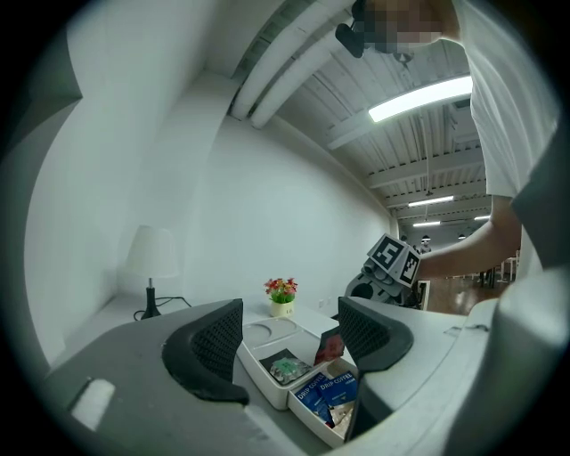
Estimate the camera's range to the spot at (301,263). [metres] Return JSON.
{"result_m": 1.46}
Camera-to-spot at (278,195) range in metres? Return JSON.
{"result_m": 1.35}
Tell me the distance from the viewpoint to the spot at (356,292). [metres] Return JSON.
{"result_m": 0.26}
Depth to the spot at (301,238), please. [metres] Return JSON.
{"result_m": 1.49}
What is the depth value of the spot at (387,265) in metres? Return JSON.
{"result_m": 0.20}
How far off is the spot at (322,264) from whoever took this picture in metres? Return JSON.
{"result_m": 1.68}
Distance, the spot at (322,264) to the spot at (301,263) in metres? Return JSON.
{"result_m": 0.38}
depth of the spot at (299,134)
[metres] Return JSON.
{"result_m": 1.57}
